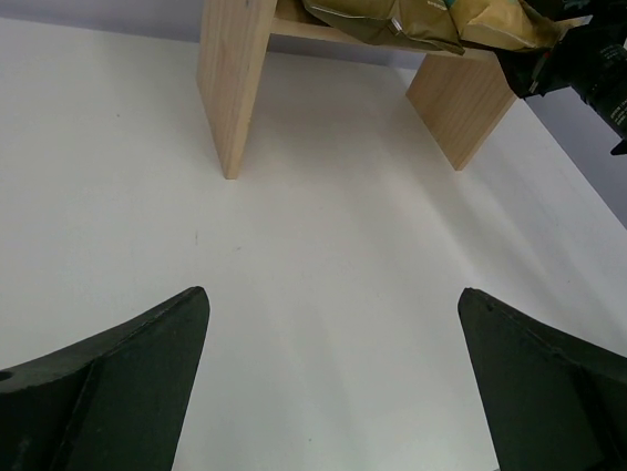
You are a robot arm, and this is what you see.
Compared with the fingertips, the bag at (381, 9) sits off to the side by 3.5 cm right.
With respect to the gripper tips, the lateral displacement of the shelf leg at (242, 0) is 9.9 cm left.
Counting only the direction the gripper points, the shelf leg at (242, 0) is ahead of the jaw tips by 36.8 cm.
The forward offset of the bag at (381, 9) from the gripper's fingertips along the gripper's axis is 33.1 cm.
